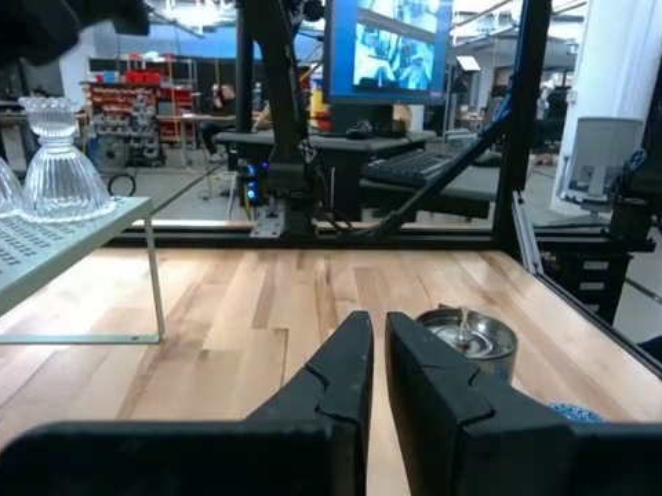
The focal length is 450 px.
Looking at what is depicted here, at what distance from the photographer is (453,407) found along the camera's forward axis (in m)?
0.062

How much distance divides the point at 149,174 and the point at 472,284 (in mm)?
3320

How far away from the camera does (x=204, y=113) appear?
3.502 meters

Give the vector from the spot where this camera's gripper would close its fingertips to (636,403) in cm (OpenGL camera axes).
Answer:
(24.5, -11.0, -25.7)

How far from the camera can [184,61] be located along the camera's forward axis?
3400 millimetres

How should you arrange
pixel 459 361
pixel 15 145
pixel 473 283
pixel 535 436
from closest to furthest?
pixel 535 436, pixel 459 361, pixel 473 283, pixel 15 145

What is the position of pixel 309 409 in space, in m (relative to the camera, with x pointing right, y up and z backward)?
(-0.003, -0.022, -0.061)

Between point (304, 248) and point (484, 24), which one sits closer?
point (304, 248)

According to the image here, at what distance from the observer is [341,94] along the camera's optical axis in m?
0.953

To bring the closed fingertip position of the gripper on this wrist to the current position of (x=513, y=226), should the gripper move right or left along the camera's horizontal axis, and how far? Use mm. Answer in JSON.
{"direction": "right", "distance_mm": 279}

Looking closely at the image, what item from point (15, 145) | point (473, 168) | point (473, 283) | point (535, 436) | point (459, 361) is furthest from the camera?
point (15, 145)

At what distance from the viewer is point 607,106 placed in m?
2.481

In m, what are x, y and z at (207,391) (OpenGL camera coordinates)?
(-0.103, -0.120, -0.371)

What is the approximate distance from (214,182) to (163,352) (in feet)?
9.746

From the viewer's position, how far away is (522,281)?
23.72 inches

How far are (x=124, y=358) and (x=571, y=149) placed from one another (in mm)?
2676

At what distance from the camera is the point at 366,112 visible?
1.078 metres

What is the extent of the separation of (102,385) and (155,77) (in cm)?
346.7

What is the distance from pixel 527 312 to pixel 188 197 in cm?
264.1

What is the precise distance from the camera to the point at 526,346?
0.452 metres

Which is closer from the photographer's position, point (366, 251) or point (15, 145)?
point (366, 251)

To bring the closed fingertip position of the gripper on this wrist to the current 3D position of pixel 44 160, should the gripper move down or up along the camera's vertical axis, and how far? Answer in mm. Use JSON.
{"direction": "up", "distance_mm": 87}

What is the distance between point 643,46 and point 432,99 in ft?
6.103

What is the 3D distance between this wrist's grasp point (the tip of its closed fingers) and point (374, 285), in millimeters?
476

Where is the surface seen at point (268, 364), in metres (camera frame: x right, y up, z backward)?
(-0.058, -0.107, -0.412)

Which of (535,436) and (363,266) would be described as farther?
(363,266)

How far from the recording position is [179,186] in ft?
10.286
